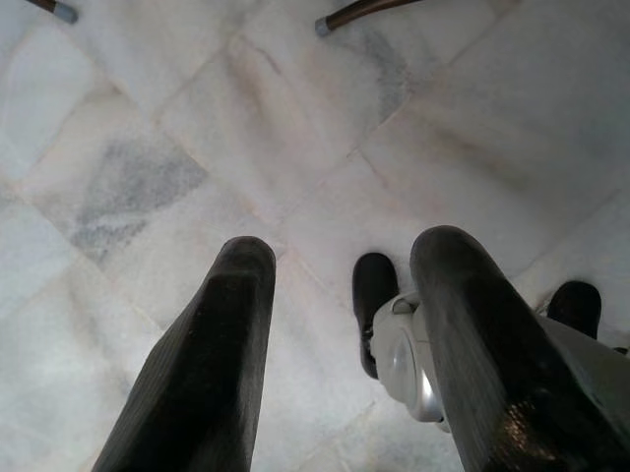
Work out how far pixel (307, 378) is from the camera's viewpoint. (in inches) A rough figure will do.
25 inches
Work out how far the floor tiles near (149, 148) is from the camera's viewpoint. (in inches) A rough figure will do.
26 inches
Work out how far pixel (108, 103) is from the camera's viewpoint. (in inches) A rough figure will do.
26 inches
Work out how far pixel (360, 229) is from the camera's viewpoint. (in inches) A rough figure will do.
25 inches
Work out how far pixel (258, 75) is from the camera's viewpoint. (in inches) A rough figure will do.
25 inches
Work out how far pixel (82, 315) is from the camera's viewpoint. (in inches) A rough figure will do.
26 inches
